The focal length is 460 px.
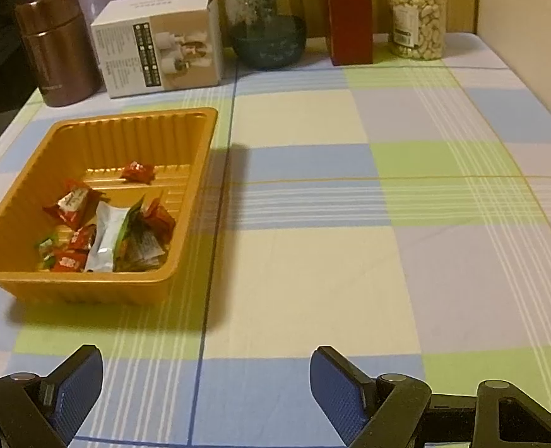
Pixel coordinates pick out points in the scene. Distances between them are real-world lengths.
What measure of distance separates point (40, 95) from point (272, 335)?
2.191 ft

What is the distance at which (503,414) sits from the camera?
0.075 metres

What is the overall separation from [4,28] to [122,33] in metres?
0.399

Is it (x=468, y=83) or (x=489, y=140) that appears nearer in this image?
(x=489, y=140)

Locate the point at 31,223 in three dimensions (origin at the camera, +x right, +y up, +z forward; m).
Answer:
(-0.257, 0.002, 0.454)

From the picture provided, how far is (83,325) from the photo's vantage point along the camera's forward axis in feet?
1.265

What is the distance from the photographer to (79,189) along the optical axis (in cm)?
48.7

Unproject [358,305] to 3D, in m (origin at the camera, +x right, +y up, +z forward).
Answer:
(0.070, -0.067, 0.386)

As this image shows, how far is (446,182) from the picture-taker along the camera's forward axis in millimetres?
494

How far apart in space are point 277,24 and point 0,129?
73.1 centimetres

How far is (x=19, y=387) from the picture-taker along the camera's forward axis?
7.8 cm

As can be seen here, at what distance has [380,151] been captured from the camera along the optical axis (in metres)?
0.546

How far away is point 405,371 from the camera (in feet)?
1.097

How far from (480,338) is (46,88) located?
0.727m

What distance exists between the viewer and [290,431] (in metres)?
0.308

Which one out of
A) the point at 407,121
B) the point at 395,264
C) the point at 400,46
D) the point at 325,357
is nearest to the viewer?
the point at 325,357

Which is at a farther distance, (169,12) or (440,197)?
(169,12)

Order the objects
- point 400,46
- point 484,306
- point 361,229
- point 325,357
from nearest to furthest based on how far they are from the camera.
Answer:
point 325,357 → point 484,306 → point 361,229 → point 400,46

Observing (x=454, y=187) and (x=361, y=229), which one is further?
(x=454, y=187)

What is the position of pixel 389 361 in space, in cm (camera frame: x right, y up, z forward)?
(8.8, -10.2, 34.2)

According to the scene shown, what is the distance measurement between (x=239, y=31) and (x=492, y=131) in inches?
16.01

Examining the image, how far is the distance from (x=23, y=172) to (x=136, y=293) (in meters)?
0.221

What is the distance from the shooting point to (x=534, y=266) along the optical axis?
0.395 metres
